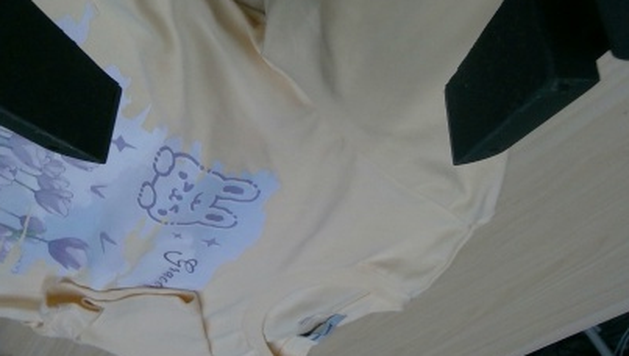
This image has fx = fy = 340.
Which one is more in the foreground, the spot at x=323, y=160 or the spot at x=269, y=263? The spot at x=323, y=160.
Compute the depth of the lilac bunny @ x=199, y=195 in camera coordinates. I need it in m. 0.215 meters.
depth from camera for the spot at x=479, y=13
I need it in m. 0.168 meters.
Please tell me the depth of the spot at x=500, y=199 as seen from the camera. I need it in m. 0.238 meters.
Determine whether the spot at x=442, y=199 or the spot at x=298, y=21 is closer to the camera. The spot at x=298, y=21.
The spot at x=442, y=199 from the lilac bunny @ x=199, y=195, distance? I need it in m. 0.163 meters.
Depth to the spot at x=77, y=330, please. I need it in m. 0.293 meters.
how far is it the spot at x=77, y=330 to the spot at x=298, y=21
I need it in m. 0.320 meters.
